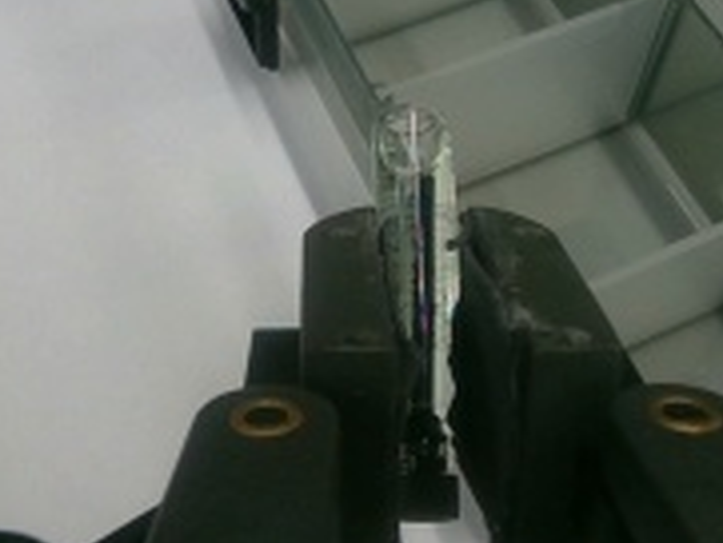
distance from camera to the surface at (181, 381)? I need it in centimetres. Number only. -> 17.8
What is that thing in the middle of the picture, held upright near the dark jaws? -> A clear, slim tube-like object
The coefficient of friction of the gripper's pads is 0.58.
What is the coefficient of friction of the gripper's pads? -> The gripper's pads have a coefficient of friction of 0.58.
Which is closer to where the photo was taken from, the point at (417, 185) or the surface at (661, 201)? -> point at (417, 185)
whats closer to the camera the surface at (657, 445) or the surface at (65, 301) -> surface at (657, 445)
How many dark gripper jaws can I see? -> Two
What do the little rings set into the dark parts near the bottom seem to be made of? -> Brass-like metal
